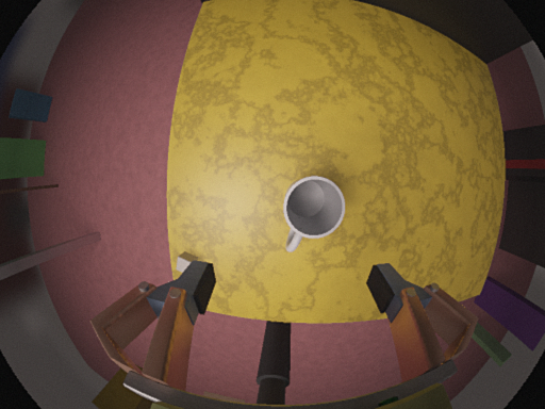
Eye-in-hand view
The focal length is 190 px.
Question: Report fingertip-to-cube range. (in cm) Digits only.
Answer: 28.6

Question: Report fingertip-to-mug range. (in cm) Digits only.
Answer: 22.6

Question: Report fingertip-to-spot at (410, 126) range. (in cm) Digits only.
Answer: 35.7

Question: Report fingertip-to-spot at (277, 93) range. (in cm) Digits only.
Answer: 30.0

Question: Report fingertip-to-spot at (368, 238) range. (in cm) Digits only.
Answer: 27.3

